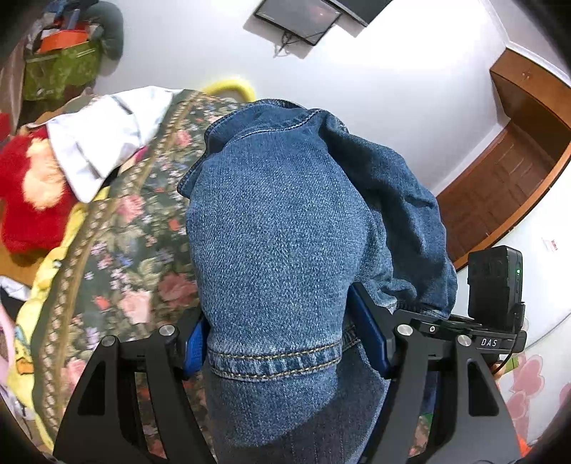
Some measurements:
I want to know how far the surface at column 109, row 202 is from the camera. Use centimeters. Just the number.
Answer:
27.6
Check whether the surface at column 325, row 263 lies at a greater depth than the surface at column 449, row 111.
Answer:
No.
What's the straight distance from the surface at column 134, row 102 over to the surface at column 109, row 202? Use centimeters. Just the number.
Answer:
36.4
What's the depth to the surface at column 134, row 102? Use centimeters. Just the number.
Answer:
42.2
